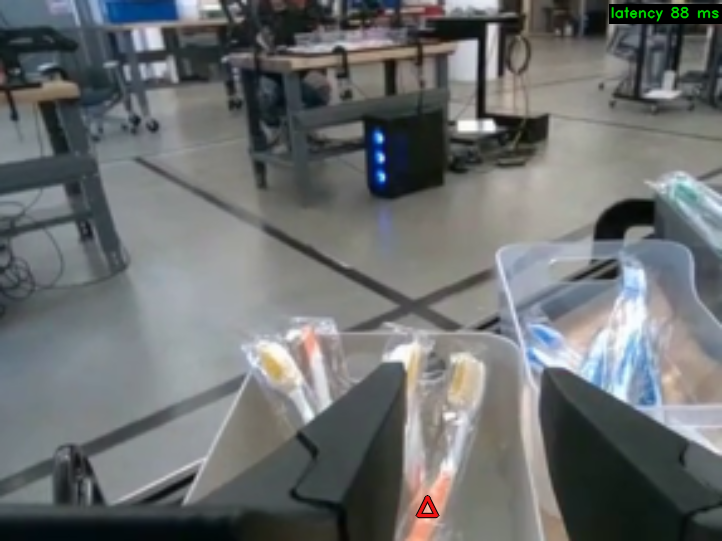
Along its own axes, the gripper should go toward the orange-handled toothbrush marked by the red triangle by 9 millimeters to the left and 112 millimeters down.
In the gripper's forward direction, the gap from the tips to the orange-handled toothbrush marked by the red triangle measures 105 millimeters.
